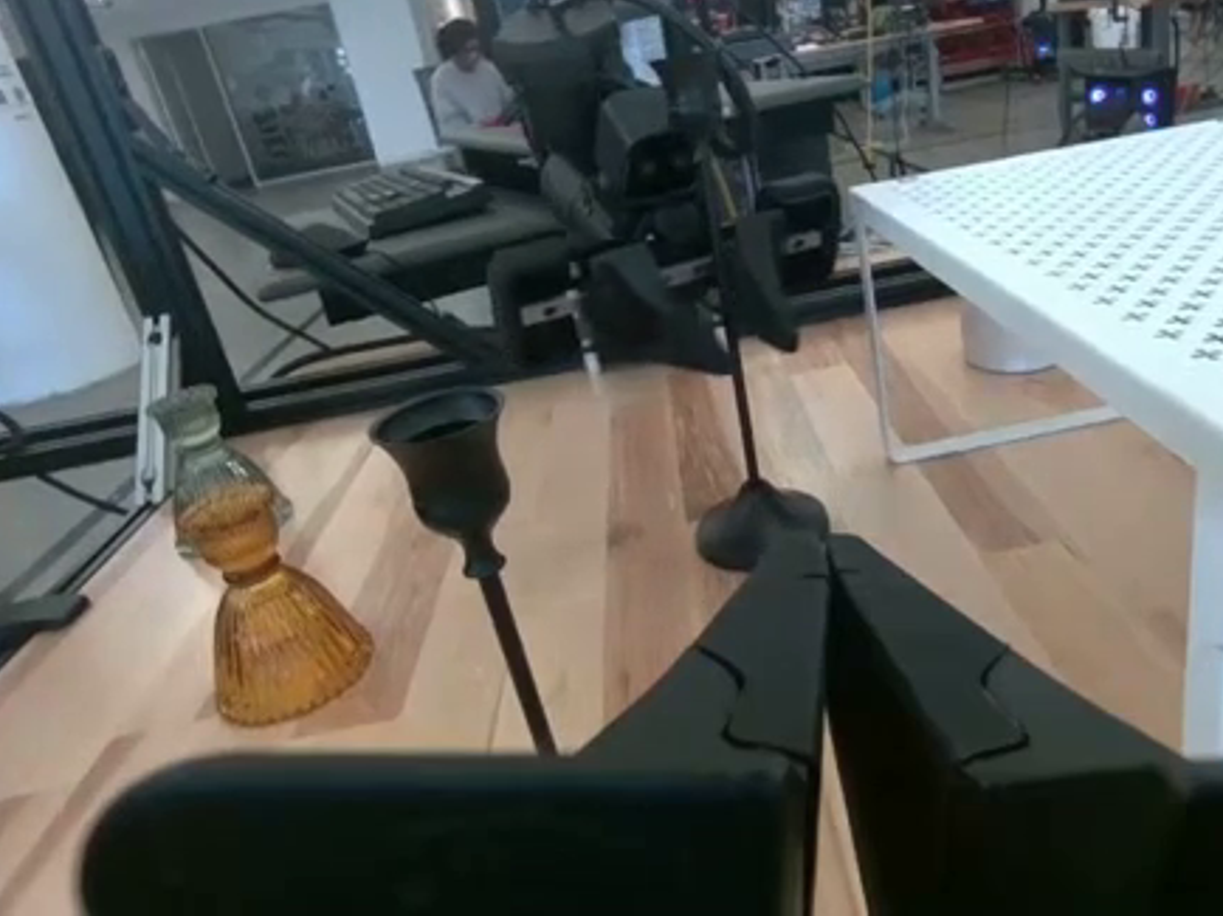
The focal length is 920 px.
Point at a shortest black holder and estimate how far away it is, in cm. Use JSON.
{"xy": [770, 511], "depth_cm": 44.7}
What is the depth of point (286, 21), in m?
3.60
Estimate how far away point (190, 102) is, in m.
3.63
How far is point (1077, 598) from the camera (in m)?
0.38
